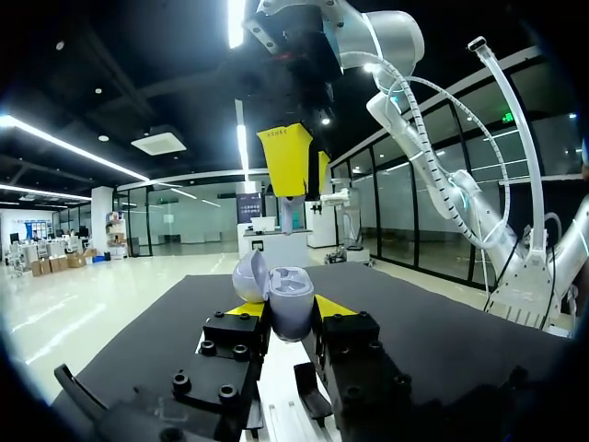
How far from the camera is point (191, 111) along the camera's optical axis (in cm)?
221.1

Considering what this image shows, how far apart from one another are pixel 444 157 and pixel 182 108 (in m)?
3.77

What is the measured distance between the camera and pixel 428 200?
231.8 centimetres

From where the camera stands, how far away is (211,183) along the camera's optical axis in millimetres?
4489

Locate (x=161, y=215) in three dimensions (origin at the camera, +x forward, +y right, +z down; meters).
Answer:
(4.160, -3.548, -0.216)

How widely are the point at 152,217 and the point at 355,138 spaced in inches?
207.73

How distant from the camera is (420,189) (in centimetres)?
245.6

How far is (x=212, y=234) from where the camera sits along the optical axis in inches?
174.62

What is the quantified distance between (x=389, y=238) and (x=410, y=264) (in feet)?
2.25

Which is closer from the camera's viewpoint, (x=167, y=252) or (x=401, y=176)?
(x=401, y=176)

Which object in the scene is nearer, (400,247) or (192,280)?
(192,280)

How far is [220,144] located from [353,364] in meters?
3.98

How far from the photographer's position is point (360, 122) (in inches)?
114.86

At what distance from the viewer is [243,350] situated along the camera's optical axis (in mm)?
69

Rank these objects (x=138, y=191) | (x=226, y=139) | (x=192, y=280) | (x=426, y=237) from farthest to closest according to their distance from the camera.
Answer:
(x=138, y=191), (x=226, y=139), (x=426, y=237), (x=192, y=280)

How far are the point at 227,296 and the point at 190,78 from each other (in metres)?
2.51

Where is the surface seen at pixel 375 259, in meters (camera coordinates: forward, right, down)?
(3.444, 1.471, 0.665)

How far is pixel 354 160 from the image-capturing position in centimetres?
404.1

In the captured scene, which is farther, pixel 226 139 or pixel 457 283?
pixel 226 139

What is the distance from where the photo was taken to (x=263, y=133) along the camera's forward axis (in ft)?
0.33

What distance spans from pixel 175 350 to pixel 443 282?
2.61m

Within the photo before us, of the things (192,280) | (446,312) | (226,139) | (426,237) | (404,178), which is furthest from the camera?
(226,139)

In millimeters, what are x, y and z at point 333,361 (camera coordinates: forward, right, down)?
(66, 15, 58)
